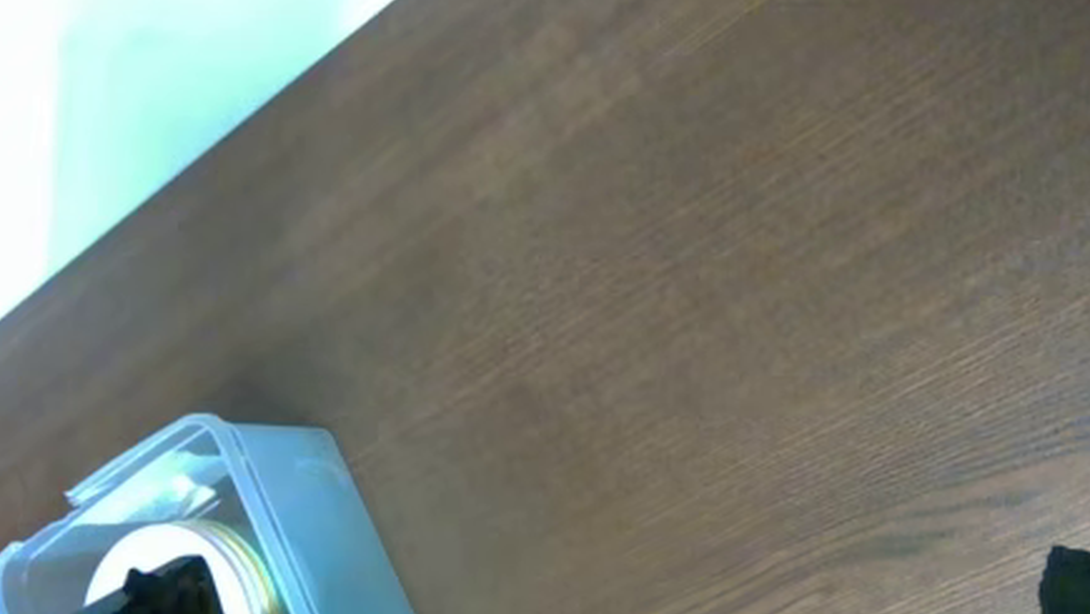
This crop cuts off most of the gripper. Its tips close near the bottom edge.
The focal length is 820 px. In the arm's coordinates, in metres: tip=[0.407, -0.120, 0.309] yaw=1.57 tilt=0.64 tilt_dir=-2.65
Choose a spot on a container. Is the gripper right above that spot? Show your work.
Container: pixel (249, 477)
Where the gripper would land: (832, 455)
Offset right in the image ≈ -0.270 m
Offset up in the image ≈ -0.013 m
Image right, in the arm's axes = (cos(yaw), sin(yaw)) = (cos(1.57), sin(1.57)) = (0.001, 1.000)
Image up, in the arm's axes = (-sin(yaw), cos(yaw)) = (-1.000, 0.001)
Move = offset right · image right + offset up · image up = -0.270 · (0.001, 1.000) + (-0.013) · (-1.000, 0.001) = (0.013, -0.270) m
Goal = tip + move = (0.407, -0.120) + (0.013, -0.270) = (0.420, -0.390) m
Length of the move = √(0.013² + (-0.270)²) = 0.270 m
Lined up (within 0.02 m)? 0.270 ≥ 0.02, so no
